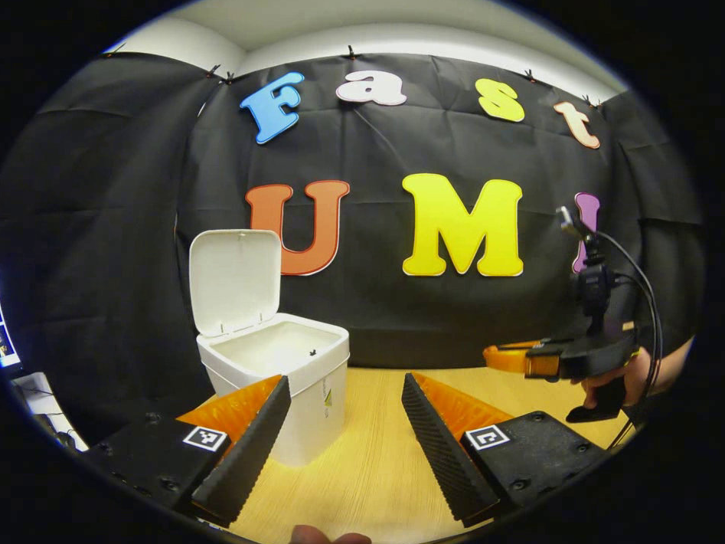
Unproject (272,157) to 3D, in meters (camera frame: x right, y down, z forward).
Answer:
(-0.271, -0.404, 0.644)

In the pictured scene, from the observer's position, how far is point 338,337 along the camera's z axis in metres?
0.393

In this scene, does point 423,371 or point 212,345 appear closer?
point 212,345

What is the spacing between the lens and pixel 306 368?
287mm

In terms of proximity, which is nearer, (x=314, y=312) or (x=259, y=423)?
(x=259, y=423)

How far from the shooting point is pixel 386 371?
691mm

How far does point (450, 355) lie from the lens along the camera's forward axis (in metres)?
0.647

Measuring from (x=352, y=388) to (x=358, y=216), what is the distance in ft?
1.721

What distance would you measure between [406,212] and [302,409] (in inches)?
21.16

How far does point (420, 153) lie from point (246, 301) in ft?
1.951

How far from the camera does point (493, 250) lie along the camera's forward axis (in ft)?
1.873

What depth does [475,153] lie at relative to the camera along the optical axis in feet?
1.847

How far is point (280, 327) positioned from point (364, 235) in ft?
1.096

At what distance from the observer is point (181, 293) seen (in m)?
0.641

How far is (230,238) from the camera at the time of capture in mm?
346

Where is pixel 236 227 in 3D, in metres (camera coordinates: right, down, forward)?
(-0.378, -0.156, 0.656)

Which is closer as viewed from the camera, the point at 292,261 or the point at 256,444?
the point at 256,444

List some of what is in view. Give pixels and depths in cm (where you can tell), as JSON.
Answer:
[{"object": "wooden table", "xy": [369, 463], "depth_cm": 32.4}, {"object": "white bin", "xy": [281, 363]}]
